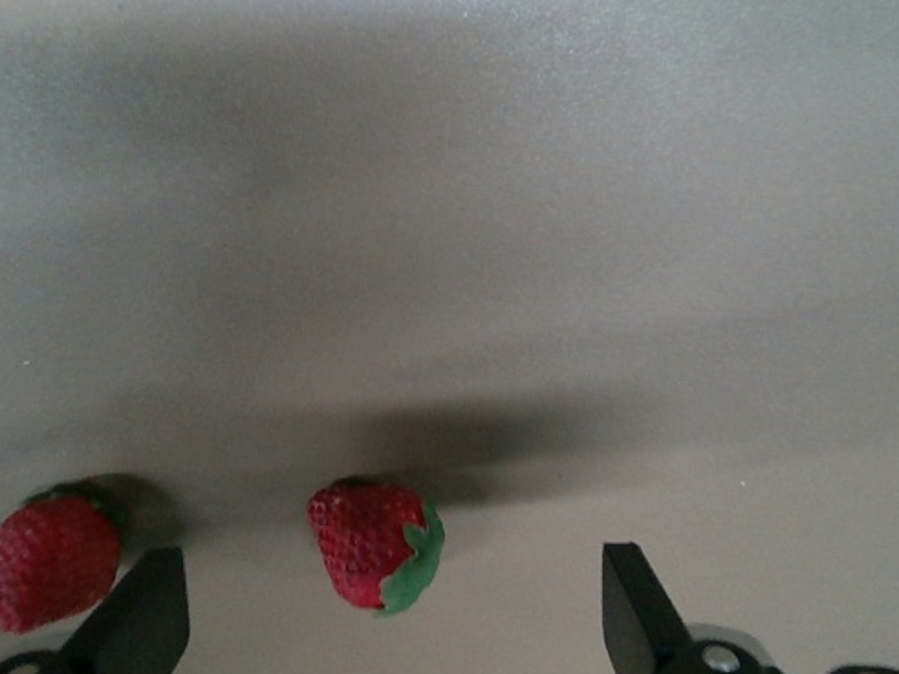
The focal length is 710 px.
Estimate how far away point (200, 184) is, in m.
0.17
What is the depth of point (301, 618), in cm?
21.2
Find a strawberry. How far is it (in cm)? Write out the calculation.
Pixel: (378, 535)
Edges: (325, 560), (440, 522)
Size in pixels = sqrt((440 - 325)^2 + (560 - 522)^2) = 121 px
Real size ≈ 3.1 cm
Distance from the camera = focal length * real size / size in pixels = 710 * 3.1 / 121 = 18.2 cm
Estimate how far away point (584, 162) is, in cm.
16.9
